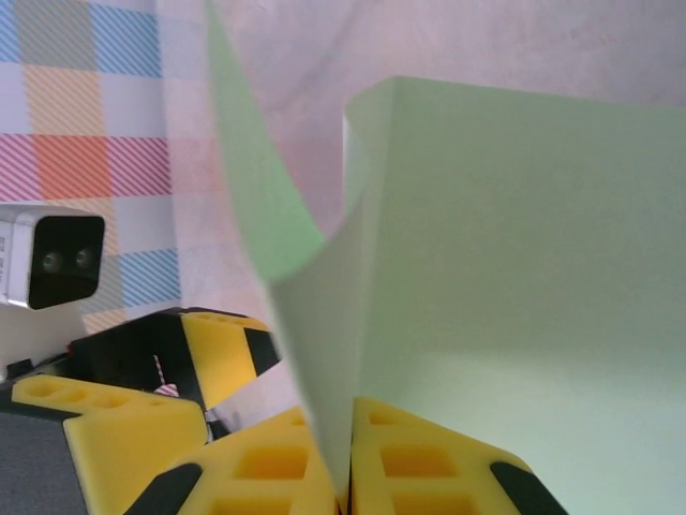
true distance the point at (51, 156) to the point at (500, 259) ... 638 mm
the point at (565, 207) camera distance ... 128 mm
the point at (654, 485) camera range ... 121 mm
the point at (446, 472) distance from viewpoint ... 64 mm
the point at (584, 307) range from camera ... 126 mm
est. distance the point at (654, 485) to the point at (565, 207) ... 84 mm
